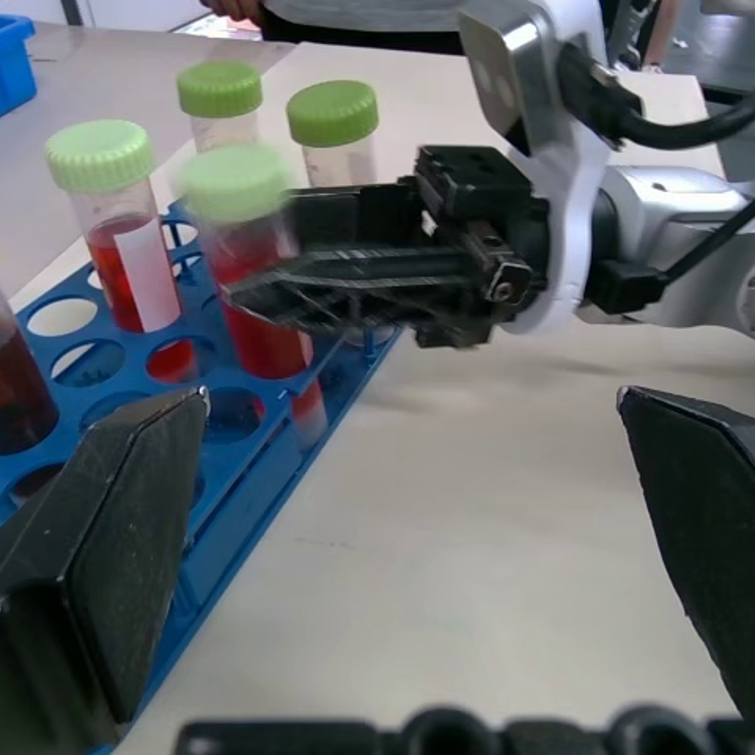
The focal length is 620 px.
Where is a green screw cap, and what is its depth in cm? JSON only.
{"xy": [216, 87], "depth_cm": 24.2}
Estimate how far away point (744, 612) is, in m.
0.07
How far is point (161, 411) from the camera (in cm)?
8.4
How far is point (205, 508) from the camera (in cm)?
18.5
